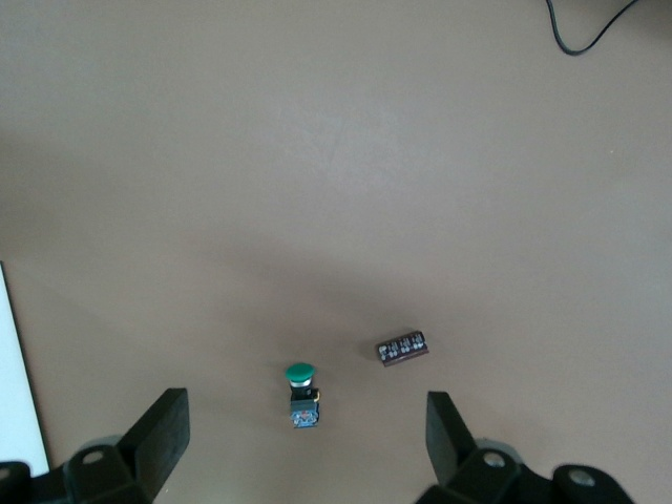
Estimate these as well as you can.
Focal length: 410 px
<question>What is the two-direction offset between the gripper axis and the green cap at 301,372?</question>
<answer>left: 1.3 in, down: 5.4 in</answer>
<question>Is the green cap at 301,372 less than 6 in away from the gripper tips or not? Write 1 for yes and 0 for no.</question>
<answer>0</answer>
